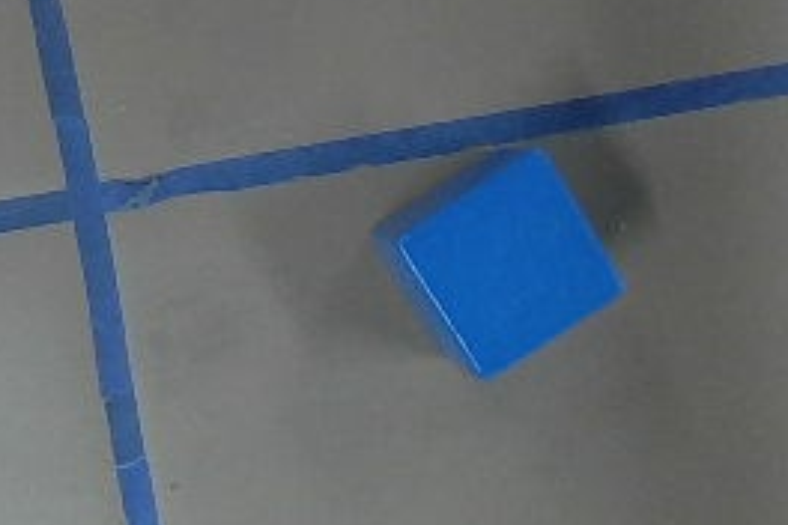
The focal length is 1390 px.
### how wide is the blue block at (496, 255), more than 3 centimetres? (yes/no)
Yes.

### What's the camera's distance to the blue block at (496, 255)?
Around 391 millimetres.

